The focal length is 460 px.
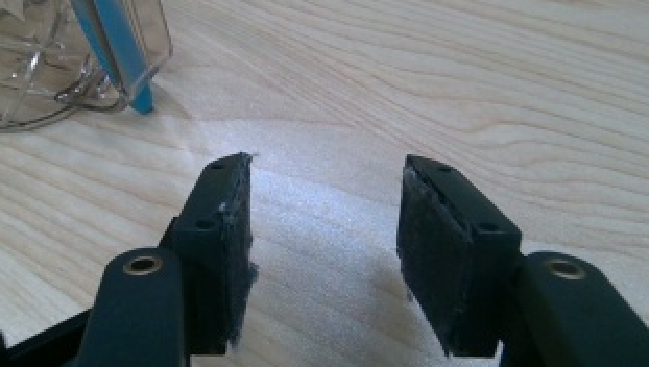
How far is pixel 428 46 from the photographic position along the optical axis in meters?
0.16

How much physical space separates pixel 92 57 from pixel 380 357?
0.376 feet

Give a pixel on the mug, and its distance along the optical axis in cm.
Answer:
[5,21], 10.8 cm

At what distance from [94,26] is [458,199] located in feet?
0.29

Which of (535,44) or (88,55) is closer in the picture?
(88,55)

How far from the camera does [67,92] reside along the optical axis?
0.440ft

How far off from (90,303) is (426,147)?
0.10 metres

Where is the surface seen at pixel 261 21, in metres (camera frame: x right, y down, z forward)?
(-0.024, -0.060, 0.167)

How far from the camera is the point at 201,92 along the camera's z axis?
0.15m

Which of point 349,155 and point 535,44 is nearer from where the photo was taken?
point 349,155

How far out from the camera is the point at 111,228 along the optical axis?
0.404ft

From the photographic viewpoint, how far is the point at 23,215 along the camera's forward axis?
0.408 feet

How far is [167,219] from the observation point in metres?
0.12

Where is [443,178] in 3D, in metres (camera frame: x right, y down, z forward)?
(0.023, -0.001, 0.091)

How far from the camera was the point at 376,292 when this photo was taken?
11.6cm

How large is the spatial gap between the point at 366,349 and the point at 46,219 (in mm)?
95

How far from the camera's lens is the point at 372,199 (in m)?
0.13

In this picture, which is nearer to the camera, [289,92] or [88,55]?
[88,55]
